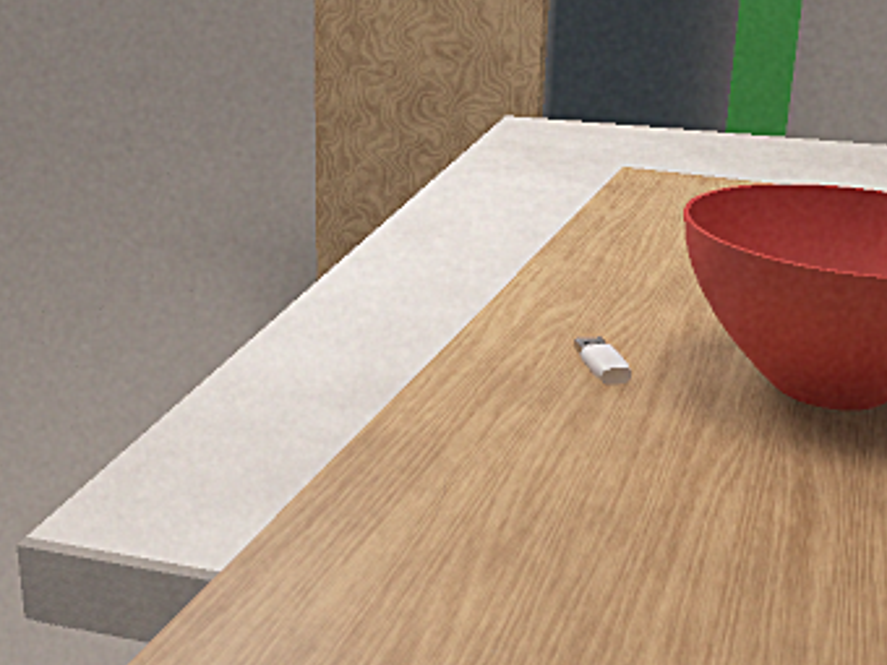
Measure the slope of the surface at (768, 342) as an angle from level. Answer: 56 degrees
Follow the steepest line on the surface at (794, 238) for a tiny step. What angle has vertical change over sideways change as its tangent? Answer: 66 degrees
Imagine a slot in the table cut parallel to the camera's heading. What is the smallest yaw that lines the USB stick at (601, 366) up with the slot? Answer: 13 degrees
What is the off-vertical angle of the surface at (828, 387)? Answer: 43 degrees
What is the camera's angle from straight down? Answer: 68 degrees
